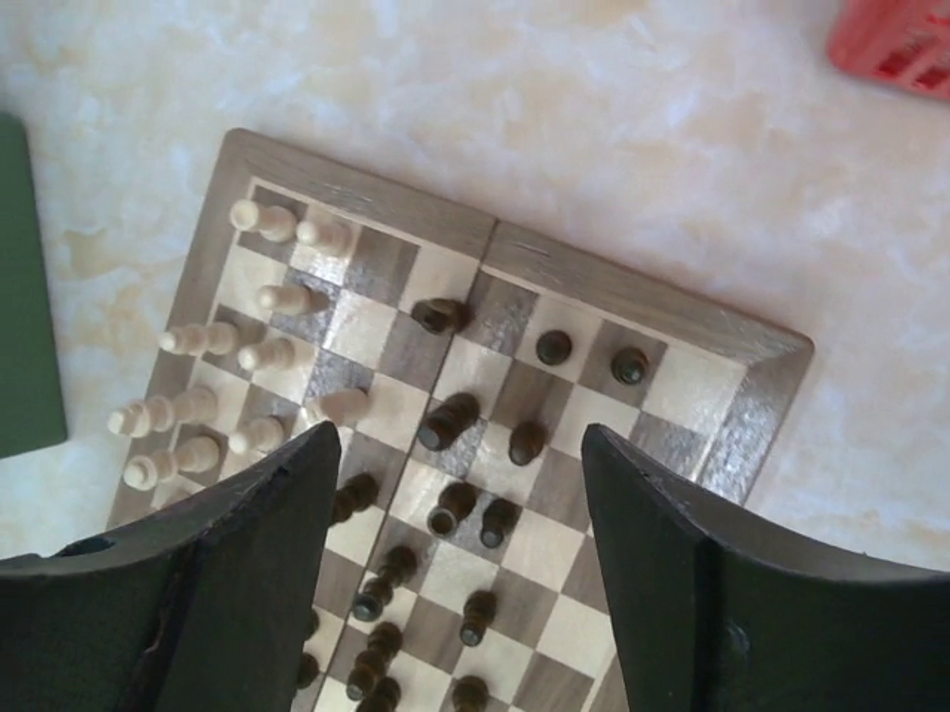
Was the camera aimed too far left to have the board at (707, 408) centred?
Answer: yes
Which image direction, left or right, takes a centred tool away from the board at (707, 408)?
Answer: left
